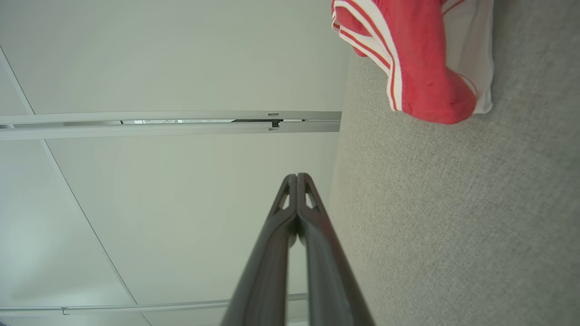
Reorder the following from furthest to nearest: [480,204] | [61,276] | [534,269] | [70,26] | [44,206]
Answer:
[61,276] → [44,206] → [70,26] → [480,204] → [534,269]

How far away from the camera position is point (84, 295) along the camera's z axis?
1.069m

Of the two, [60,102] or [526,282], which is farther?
[60,102]

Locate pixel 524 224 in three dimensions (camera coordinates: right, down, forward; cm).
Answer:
(12.6, 3.3, 11.2)

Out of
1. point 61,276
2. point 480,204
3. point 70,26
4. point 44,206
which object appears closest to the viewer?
point 480,204

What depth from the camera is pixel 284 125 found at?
0.678 metres

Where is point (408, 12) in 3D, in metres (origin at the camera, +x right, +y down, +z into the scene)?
(0.064, -0.081, 0.116)

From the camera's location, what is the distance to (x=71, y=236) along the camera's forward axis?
85.0 cm

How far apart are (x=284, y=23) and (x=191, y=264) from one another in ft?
3.251

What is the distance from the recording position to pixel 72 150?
67.1 cm

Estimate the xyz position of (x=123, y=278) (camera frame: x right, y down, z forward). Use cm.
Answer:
(-76.0, 53.3, 99.9)

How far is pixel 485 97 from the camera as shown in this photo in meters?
0.127

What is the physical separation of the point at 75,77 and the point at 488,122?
835 mm

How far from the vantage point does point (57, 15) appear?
0.492 metres

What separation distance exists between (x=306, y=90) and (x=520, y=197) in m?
0.573

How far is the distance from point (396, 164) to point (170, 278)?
1.158 metres

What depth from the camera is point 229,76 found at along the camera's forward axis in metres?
0.593

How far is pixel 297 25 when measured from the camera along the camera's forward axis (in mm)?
548

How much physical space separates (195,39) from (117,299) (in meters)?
1.312

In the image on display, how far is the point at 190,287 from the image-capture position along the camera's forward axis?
3.465 ft

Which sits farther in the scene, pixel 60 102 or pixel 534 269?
pixel 60 102

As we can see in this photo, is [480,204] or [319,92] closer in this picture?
[480,204]

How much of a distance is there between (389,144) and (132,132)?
2.341 ft
